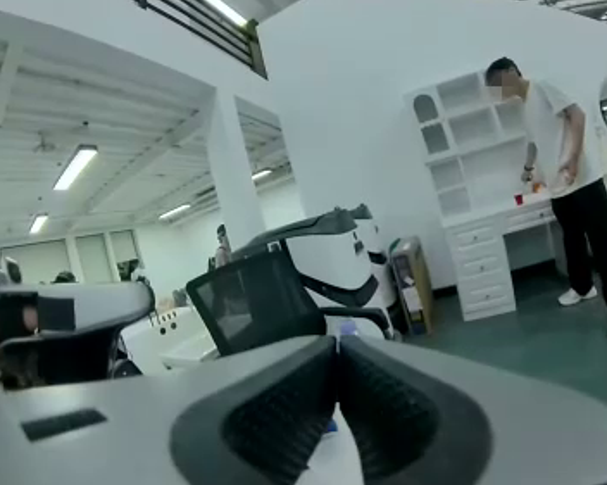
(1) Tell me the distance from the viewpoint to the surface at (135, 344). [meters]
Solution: ~2.881 meters
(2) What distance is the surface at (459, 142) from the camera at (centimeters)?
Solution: ~180.1 centimeters
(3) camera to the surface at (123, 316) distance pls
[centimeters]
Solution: ~15.5 centimeters
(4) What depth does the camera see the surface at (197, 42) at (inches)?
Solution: ~70.1 inches
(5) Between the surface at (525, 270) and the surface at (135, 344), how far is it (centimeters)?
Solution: ~425.3 centimeters
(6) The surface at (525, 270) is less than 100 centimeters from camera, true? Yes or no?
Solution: no
